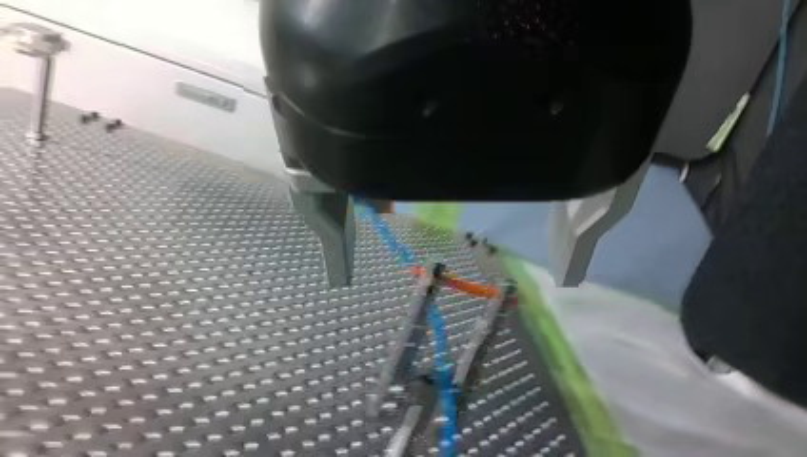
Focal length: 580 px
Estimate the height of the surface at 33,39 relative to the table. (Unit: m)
0.111
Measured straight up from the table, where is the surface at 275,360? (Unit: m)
0.000
